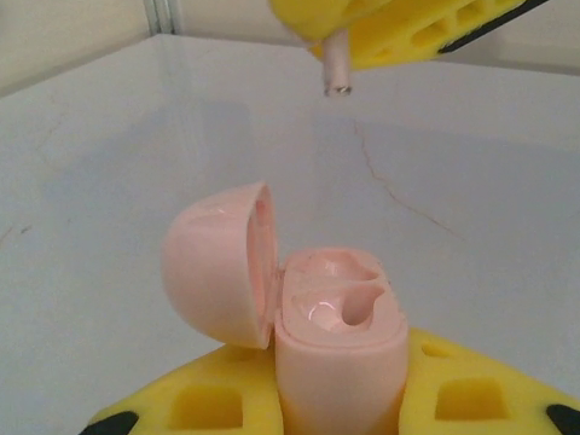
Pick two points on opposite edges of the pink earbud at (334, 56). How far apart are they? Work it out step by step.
Actual span: about 1.5 cm
Opposite edges: (333, 32), (338, 95)
Span in the image = sqrt((338 - 333)^2 + (95 - 32)^2) = 63 px
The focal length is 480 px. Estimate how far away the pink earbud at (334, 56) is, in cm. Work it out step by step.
Distance from the camera = focal length * actual span / span in the image = 480 * 1.5 / 63 = 11.4 cm
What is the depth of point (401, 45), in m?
0.120
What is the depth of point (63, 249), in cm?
28.5
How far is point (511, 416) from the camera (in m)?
0.060
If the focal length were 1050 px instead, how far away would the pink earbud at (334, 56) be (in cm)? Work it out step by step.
Distance from the camera = focal length * actual span / span in the image = 1050 * 1.5 / 63 = 25.0 cm
